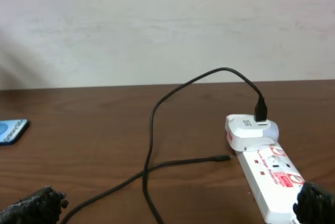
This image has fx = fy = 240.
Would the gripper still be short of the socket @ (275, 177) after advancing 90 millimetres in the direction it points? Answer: Yes.
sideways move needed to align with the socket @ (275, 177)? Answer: 12.6 centimetres right, more or less.
